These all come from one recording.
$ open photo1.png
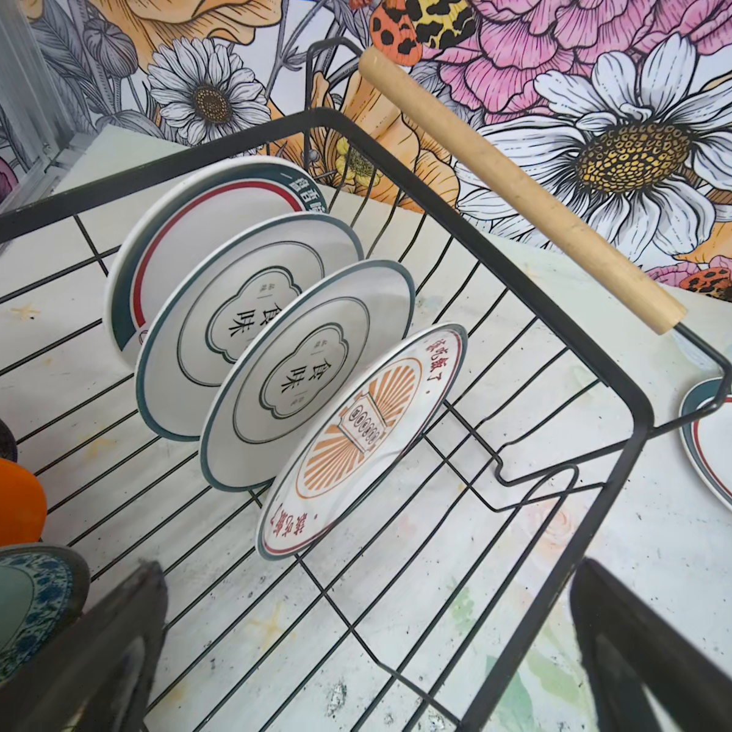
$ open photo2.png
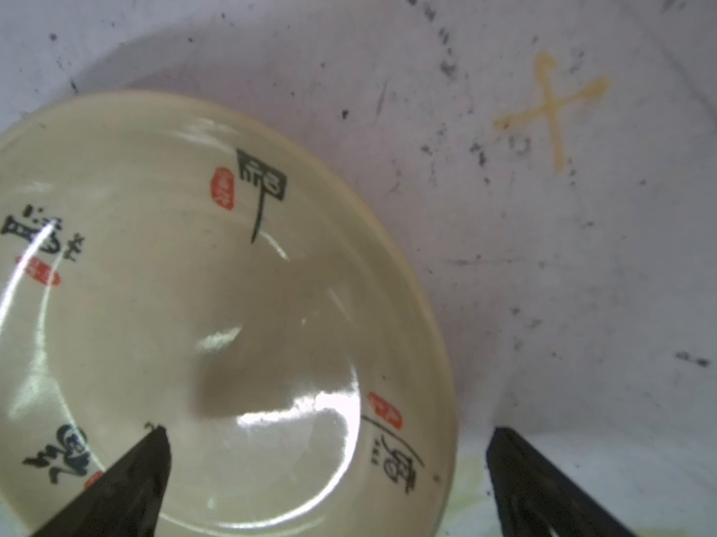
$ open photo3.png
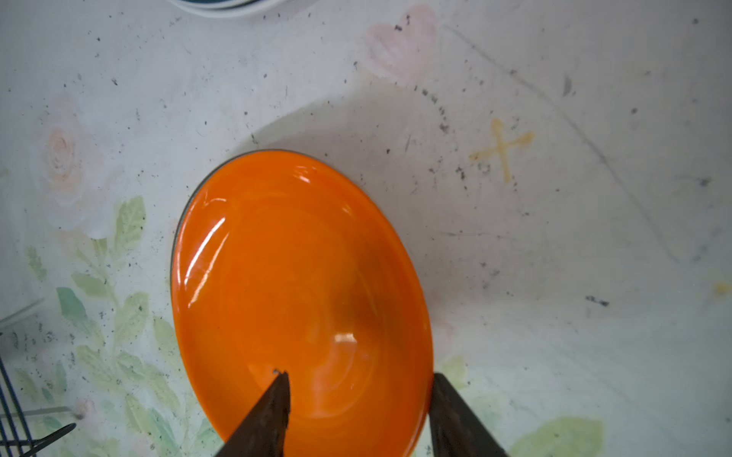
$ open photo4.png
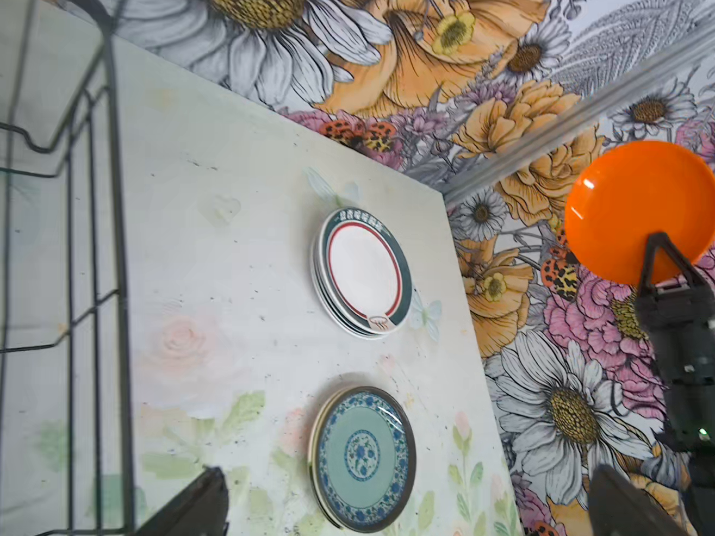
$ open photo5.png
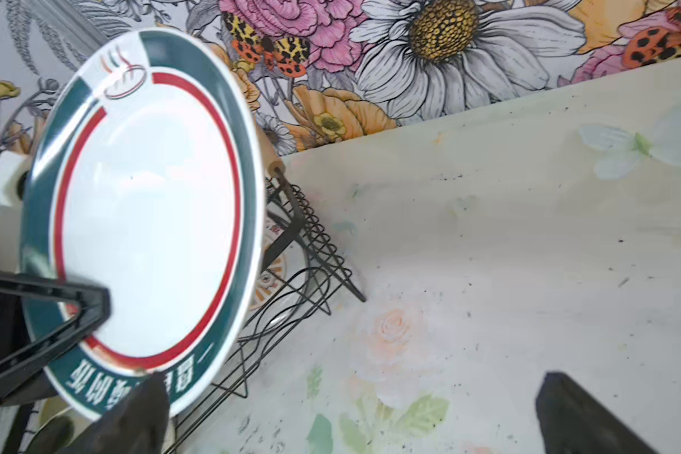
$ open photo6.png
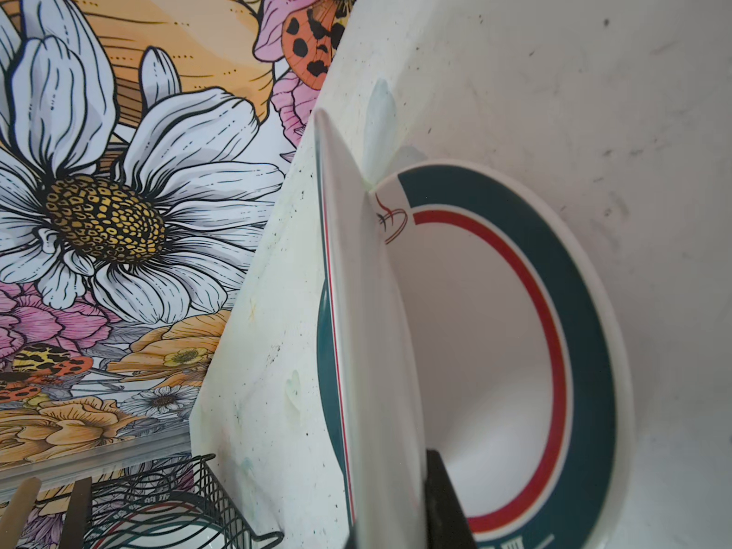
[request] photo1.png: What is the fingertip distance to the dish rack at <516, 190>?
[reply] 22.6 centimetres.
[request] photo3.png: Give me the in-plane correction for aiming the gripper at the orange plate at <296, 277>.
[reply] Left by 3.3 centimetres and up by 0.5 centimetres.
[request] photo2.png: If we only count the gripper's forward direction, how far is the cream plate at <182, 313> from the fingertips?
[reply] 2.2 centimetres.
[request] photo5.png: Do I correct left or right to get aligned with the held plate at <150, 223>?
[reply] Left.
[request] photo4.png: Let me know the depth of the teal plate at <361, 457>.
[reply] 45.0 centimetres.
